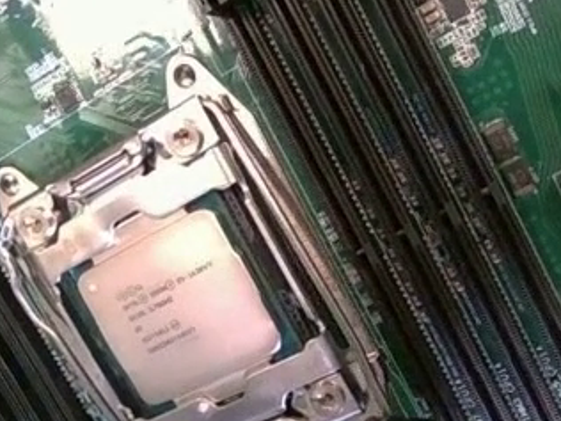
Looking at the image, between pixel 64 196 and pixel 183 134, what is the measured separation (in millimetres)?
36

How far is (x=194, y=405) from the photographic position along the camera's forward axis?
175 mm

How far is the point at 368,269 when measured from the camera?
158 millimetres

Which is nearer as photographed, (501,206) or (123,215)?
(501,206)

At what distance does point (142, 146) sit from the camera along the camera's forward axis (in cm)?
16.7

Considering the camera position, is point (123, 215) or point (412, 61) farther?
point (123, 215)

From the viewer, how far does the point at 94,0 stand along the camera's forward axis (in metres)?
0.171

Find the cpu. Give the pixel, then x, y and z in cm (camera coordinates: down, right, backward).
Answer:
(178, 308), at (2.4, -2.4, -17.0)

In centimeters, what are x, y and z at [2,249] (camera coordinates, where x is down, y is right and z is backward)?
(1.0, -7.1, -18.7)

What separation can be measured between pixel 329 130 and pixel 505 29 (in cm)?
4.3

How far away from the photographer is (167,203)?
0.167 meters

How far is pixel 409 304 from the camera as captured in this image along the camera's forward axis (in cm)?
15.8

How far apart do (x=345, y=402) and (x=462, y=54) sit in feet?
0.277

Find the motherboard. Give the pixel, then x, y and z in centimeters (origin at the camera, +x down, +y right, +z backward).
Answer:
(528, 80), at (-2.7, 5.2, -14.5)

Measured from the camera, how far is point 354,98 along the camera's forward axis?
6.05 inches

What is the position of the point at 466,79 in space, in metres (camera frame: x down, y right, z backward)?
(-0.028, 0.040, -0.148)

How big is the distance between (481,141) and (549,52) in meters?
0.023

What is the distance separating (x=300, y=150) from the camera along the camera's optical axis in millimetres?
157
